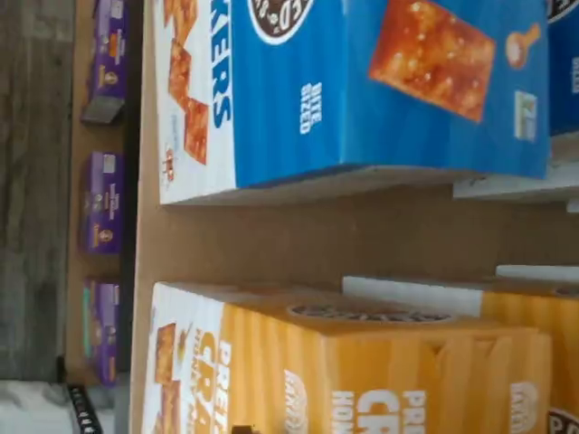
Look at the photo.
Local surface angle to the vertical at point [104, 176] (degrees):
87
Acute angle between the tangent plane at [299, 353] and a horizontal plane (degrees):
89
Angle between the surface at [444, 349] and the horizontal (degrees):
2
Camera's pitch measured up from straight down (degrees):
26
